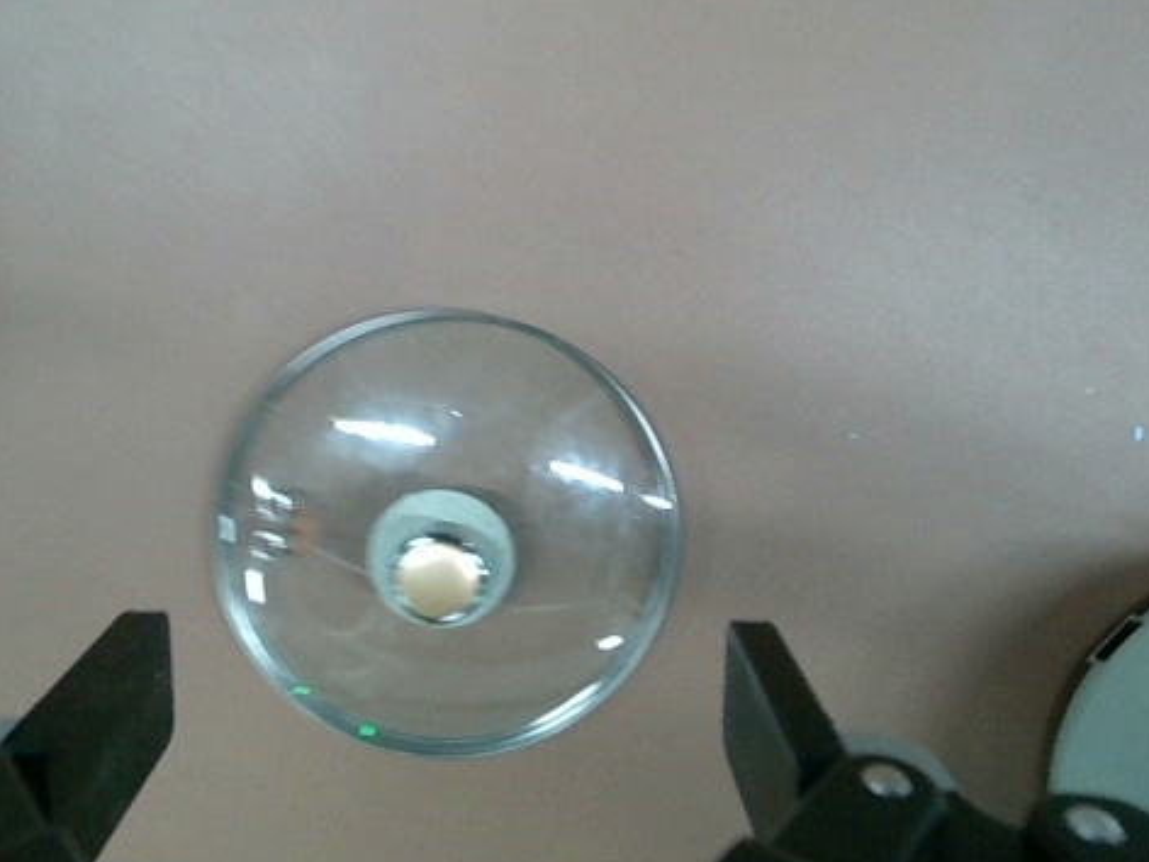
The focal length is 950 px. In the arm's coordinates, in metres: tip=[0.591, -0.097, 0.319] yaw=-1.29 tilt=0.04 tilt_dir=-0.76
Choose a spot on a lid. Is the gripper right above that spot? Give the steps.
Lid: pixel (441, 532)
Spot straight below the gripper: (470, 391)
Error right in the image: about -0.015 m
Error up in the image: about -0.061 m
Image right, in the arm's axes = (cos(yaw), sin(yaw)) = (cos(-1.29), sin(-1.29)) = (0.277, -0.961)
Image up, in the arm's axes = (-sin(yaw), cos(yaw)) = (0.961, 0.277)
Move = error right * image right + error up * image up = -0.015 * (0.277, -0.961) + (-0.061) * (0.961, 0.277) = (-0.063, -0.002) m
Target = tip + move = (0.591, -0.097) + (-0.063, -0.002) = (0.528, -0.099) m
Distance to move = sqrt((-0.063)^2 + (-0.002)^2) = 0.063 m
Lined up (within 0.02 m)? 0.063 >= 0.02, so no
